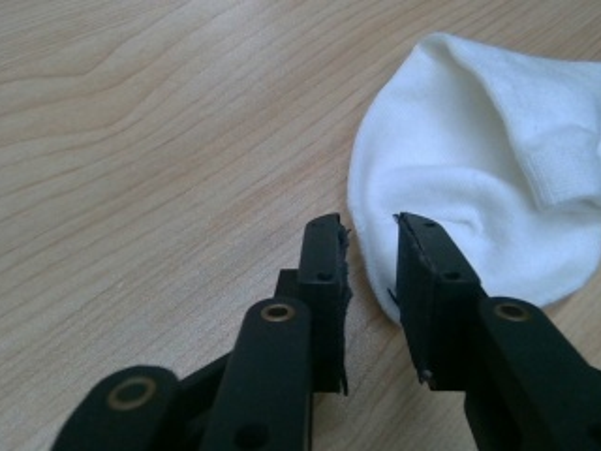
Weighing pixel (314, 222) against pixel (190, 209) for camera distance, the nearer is pixel (314, 222).
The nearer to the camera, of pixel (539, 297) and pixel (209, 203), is pixel (539, 297).
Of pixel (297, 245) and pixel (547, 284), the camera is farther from pixel (297, 245).
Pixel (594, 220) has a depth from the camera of 108 mm.
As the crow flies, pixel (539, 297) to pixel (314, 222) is 57 mm.
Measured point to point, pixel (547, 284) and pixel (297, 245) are 65 mm apart.
